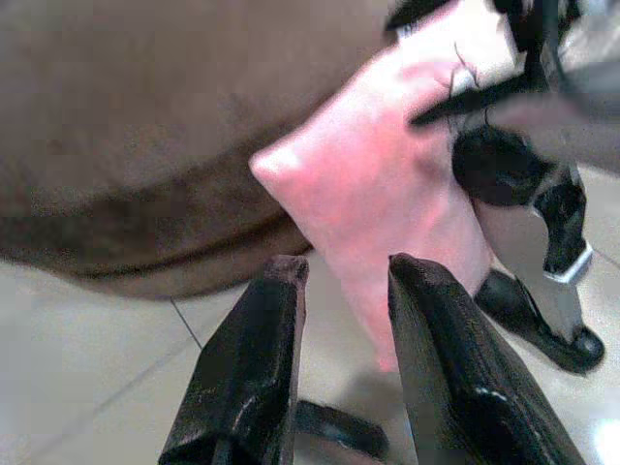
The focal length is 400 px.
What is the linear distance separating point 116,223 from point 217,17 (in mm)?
204

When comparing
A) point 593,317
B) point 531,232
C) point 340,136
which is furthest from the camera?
point 593,317

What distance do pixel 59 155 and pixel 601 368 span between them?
69.2cm

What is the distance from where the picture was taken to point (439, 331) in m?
0.067

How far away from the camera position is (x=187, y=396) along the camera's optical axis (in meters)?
0.061

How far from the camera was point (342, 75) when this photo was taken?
33.9 cm

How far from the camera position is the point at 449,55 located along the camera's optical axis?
31.9 centimetres

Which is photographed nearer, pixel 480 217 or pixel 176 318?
pixel 480 217

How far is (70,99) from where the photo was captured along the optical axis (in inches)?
12.29

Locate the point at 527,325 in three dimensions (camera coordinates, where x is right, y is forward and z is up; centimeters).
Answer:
(29.8, 54.8, -12.9)

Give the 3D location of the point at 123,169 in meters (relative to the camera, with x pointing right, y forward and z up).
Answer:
(-0.156, 0.320, 0.053)

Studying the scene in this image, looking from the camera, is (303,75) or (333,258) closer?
(303,75)

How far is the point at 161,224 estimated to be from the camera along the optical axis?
387mm

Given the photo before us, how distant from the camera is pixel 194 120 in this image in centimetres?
31.8

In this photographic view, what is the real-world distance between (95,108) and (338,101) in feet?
0.638

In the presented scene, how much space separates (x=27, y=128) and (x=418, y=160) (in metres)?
0.324

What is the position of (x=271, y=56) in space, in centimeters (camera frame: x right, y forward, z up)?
(-3.5, 32.0, 14.5)

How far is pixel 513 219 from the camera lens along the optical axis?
393mm

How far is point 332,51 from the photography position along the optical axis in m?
0.330

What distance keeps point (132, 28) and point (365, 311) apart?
361mm

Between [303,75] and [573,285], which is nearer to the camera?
[303,75]

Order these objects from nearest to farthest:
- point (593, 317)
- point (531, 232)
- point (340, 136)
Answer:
point (340, 136) → point (531, 232) → point (593, 317)

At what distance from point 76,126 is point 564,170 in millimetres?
414
